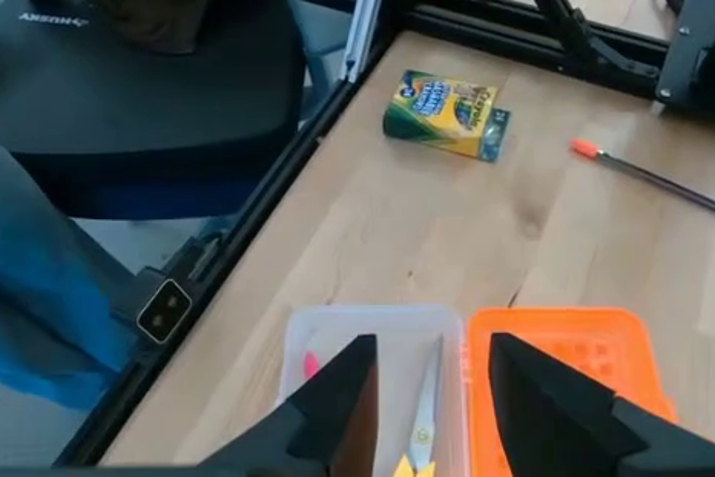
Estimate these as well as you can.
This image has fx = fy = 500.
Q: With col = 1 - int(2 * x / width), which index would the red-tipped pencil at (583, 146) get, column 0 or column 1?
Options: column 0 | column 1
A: column 0
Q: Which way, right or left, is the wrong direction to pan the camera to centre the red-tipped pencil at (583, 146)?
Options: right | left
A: left
